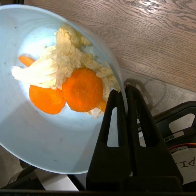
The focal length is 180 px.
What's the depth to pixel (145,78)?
73.7 cm
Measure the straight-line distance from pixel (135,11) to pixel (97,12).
14.6 cm
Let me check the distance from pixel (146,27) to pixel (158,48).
9.4 cm
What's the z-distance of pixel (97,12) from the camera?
66.7 cm
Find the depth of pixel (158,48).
68.2 cm
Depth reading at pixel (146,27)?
65.9 cm
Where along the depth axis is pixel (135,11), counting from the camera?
64.2 cm
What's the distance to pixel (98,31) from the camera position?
69.2 cm
